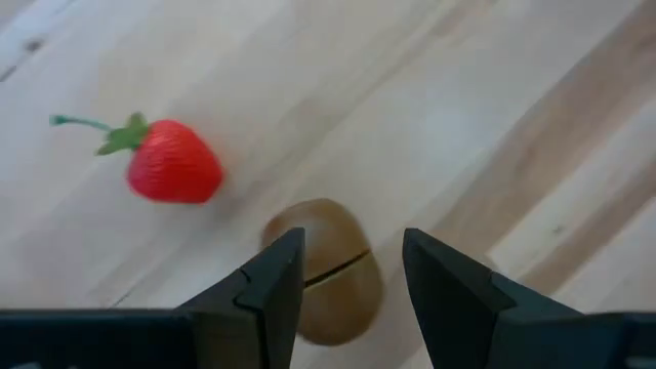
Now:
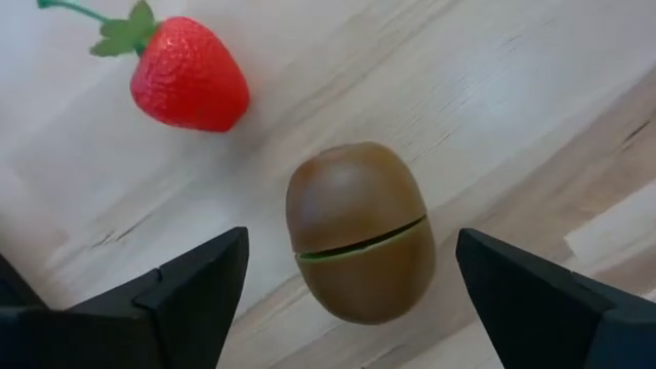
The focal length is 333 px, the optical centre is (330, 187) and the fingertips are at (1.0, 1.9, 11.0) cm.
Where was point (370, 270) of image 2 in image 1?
[330, 297]
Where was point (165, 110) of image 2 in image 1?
[156, 190]
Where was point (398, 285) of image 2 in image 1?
[353, 308]
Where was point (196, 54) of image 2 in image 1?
[179, 147]
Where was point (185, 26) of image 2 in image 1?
[170, 127]
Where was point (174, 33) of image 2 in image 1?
[162, 133]
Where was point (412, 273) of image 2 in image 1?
[362, 297]
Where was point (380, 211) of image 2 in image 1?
[334, 249]
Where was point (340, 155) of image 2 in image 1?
[300, 210]
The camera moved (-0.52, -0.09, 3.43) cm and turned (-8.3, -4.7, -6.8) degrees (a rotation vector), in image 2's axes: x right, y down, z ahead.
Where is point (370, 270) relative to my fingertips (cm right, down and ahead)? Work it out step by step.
Same point in image 1: (330, 297)
Lens distortion: small
Corrected for the turn = (330, 297) rotated by (8.3, 4.7, 6.8) degrees = (347, 247)
Disparity in x = 347 − 370 = -23 px
Pixels from centre = 347 − 330 = 17 px
Depth = (focal length × move right − pixels from centre × move ahead) ÷ disparity = (333 × (-0.52) − 17 × 3.43) ÷ (-23) = (-173.16 − 58.31) ÷ (-23) = -231.47 ÷ (-23) = 10.1 cm
Right of the camera = (x − centre x) × depth ÷ focal length = (370 − 330) × 10.1 ÷ 333 = 1.2 cm
Down from the camera = (y − centre y) × depth ÷ focal length = (270 − 187) × 10.1 ÷ 333 = 2.5 cm
Offset = (right, down, depth) − fingertips = (1.2, 2.5, 10.1) − (1.0, 1.9, 11.0) = (0.2, 0.6, -0.9) cm
Between the fingers? yes
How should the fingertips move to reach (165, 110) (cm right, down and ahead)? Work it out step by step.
Same point in image 1: (156, 190)
Lens distortion: small
Corrected for the turn = (156, 190) rotated by (8.3, 4.7, 6.8) degrees = (191, 124)
Disparity in x = 191 − 165 = 26 px
Pixels from centre = 191 − 330 = -139 px
Depth = (focal length × move right − pixels from centre × move ahead) ÷ disparity = (333 × (-0.52) − (-139) × 3.43) ÷ 26 = (-173.16 − (-476.77)) ÷ 26 = 303.61 ÷ 26 = 11.7 cm
Right of the camera = (x − centre x) × depth ÷ focal length = (165 − 330) × 11.7 ÷ 333 = -5.8 cm
Down from the camera = (y − centre y) × depth ÷ focal length = (110 − 187) × 11.7 ÷ 333 = -2.7 cm
Offset = (right, down, depth) − fingertips = (-5.8, -2.7, 11.7) − (1.0, 1.9, 11.0) = (-6.8, -4.6, 0.7) cm
Between the fingers? no
